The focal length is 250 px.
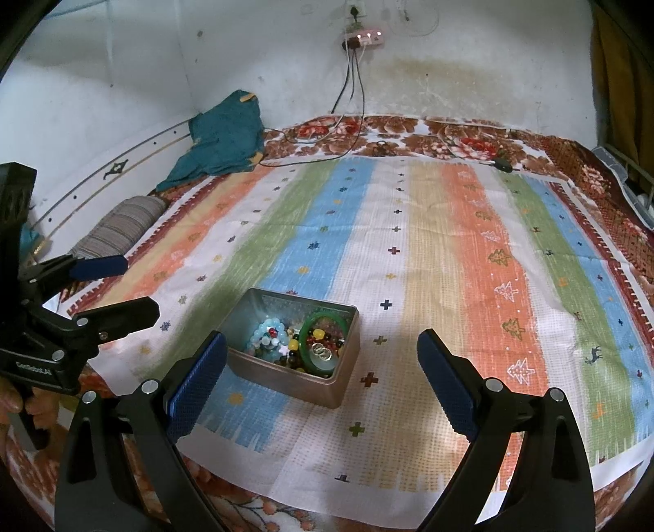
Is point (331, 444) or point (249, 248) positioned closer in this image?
point (331, 444)

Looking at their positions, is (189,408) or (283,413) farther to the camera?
(283,413)

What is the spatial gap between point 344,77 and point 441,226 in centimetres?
85.5

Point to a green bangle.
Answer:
[305,328]

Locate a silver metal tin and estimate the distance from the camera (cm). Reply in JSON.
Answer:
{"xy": [286, 378], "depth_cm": 22.0}

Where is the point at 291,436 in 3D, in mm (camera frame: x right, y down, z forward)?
(-35, 167, 208)

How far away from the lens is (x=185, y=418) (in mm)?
64

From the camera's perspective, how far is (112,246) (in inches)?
21.67

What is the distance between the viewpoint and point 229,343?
10.78 inches

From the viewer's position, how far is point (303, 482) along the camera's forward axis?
0.541 feet

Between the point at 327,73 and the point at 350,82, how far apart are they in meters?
0.11

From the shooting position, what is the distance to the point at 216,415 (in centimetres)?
22.9

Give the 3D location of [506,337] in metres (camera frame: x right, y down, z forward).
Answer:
(0.234, 0.091, 0.257)

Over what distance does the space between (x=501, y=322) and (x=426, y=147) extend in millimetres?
704

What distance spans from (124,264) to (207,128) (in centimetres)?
117.7

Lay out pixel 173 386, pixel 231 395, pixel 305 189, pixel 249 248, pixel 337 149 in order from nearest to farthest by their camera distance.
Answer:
pixel 173 386 → pixel 231 395 → pixel 249 248 → pixel 305 189 → pixel 337 149

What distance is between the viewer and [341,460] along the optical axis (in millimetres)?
183

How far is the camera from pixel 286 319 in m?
0.32

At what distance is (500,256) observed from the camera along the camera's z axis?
0.36m
